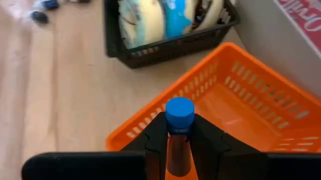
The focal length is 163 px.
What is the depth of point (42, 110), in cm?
22.0
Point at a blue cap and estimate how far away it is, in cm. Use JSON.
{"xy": [179, 113], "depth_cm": 8.4}
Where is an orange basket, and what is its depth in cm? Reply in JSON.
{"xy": [241, 100], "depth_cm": 18.1}
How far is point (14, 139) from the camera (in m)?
0.207
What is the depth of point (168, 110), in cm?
8.5
